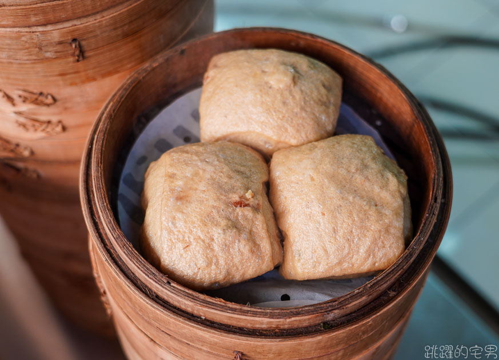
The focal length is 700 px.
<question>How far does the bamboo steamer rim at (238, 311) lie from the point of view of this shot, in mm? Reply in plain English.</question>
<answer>326 millimeters or so.</answer>
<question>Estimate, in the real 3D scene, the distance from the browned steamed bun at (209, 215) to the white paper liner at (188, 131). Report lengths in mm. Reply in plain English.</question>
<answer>The distance is about 94 millimeters.</answer>
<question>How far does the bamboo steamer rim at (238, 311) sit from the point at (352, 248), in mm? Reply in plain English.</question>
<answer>approx 69 millimeters</answer>
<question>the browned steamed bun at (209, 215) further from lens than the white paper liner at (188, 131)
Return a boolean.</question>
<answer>false</answer>
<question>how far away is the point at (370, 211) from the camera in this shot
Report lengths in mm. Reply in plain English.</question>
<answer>Depth: 359 millimeters.</answer>
